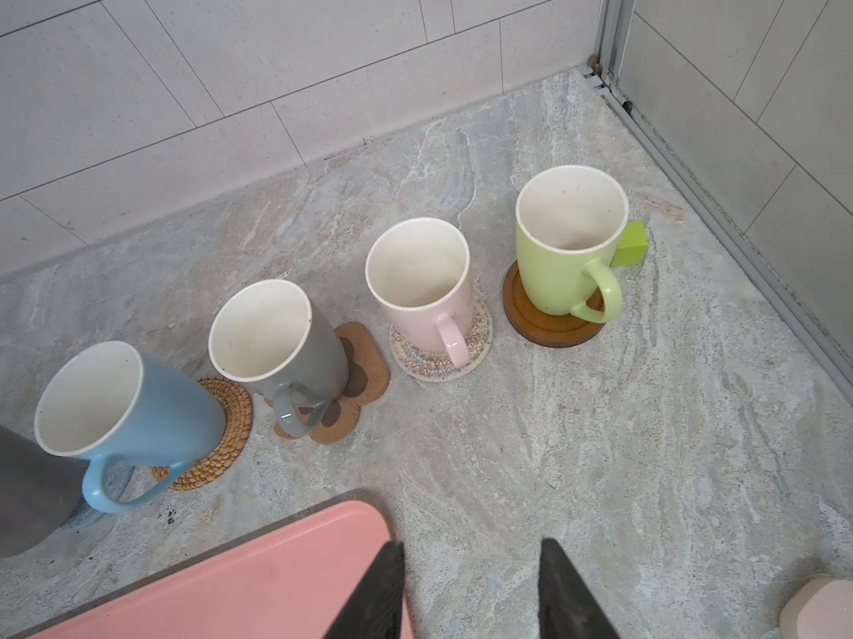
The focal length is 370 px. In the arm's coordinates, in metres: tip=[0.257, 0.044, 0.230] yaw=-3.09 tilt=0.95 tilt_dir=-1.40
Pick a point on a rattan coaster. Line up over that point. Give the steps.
Rattan coaster: at (238, 429)
Going straight down, the gripper lands at: (512, 554)
Offset right in the picture ≈ -0.263 m
Offset up in the picture ≈ 0.099 m
Picture right, in the arm's axes = (cos(yaw), sin(yaw)) = (cos(-3.09), sin(-3.09)) = (-0.999, -0.052)
Picture up, in the arm's axes = (-sin(yaw), cos(yaw)) = (0.052, -0.999)
Move = offset right * picture right + offset up * picture up = -0.263 * (-0.999, -0.052) + 0.099 * (0.052, -0.999) = (0.268, -0.085) m
Goal = tip + move = (0.257, 0.044) + (0.268, -0.085) = (0.525, -0.041) m
Length of the move = sqrt(0.268^2 + (-0.085)^2) = 0.281 m
Lined up before the move (within 0.02 m)? 0.281 >= 0.02, so no
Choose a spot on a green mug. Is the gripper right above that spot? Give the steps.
Green mug: at (572, 237)
Going straight down, the gripper lands at: (512, 554)
Offset right in the picture ≈ 0.070 m
Offset up in the picture ≈ 0.244 m
Picture right, in the arm's axes = (cos(yaw), sin(yaw)) = (cos(-3.09), sin(-3.09)) = (-0.999, -0.052)
Picture up, in the arm's axes = (-sin(yaw), cos(yaw)) = (0.052, -0.999)
Move = offset right * picture right + offset up * picture up = 0.070 * (-0.999, -0.052) + 0.244 * (0.052, -0.999) = (-0.057, -0.247) m
Goal = tip + move = (0.257, 0.044) + (-0.057, -0.247) = (0.200, -0.203) m
Length of the move = sqrt((-0.057)^2 + (-0.247)^2) = 0.253 m
Lined up (within 0.02 m)? 0.253 >= 0.02, so no
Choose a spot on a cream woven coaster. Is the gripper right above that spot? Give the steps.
Cream woven coaster: at (430, 365)
Going straight down, the gripper lands at: (512, 554)
Offset right in the picture ≈ -0.072 m
Offset up in the picture ≈ 0.153 m
Picture right, in the arm's axes = (cos(yaw), sin(yaw)) = (cos(-3.09), sin(-3.09)) = (-0.999, -0.052)
Picture up, in the arm's axes = (-sin(yaw), cos(yaw)) = (0.052, -0.999)
Move = offset right * picture right + offset up * picture up = -0.072 * (-0.999, -0.052) + 0.153 * (0.052, -0.999) = (0.080, -0.149) m
Goal = tip + move = (0.257, 0.044) + (0.080, -0.149) = (0.337, -0.105) m
Length of the move = sqrt(0.080^2 + (-0.149)^2) = 0.169 m
Lined up (within 0.02 m)? 0.169 >= 0.02, so no
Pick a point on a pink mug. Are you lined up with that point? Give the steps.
Pink mug: at (419, 283)
Going straight down, the gripper lands at: (512, 554)
Offset right in the picture ≈ -0.072 m
Offset up in the picture ≈ 0.204 m
Picture right, in the arm's axes = (cos(yaw), sin(yaw)) = (cos(-3.09), sin(-3.09)) = (-0.999, -0.052)
Picture up, in the arm's axes = (-sin(yaw), cos(yaw)) = (0.052, -0.999)
Move = offset right * picture right + offset up * picture up = -0.072 * (-0.999, -0.052) + 0.204 * (0.052, -0.999) = (0.083, -0.200) m
Goal = tip + move = (0.257, 0.044) + (0.083, -0.200) = (0.340, -0.156) m
Length of the move = sqrt(0.083^2 + (-0.200)^2) = 0.217 m
Lined up (within 0.02 m)? 0.217 >= 0.02, so no
